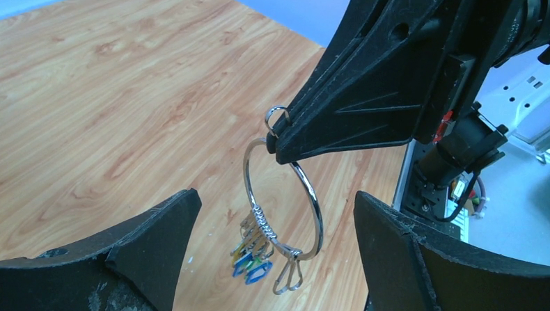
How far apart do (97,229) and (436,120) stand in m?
0.356

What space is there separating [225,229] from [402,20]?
1.036 ft

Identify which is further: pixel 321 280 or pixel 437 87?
pixel 321 280

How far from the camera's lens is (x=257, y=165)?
45.8 centimetres

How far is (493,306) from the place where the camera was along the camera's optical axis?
0.055 metres

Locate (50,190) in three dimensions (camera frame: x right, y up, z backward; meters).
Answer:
(-0.265, -0.042, -0.352)

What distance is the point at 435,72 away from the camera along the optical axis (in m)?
0.143

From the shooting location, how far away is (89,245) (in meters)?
0.080

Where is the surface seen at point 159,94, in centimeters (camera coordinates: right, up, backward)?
(-18.9, 9.9, -49.2)

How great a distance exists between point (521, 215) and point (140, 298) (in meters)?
0.674

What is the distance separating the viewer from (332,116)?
0.495ft

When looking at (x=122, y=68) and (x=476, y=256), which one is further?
(x=122, y=68)

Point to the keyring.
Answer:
(317,213)

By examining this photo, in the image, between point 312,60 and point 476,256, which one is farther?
point 312,60

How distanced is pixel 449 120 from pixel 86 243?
0.172 m

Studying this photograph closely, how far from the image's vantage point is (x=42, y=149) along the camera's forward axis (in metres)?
0.381

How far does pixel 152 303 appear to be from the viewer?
0.099 meters

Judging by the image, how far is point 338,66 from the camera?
0.490ft
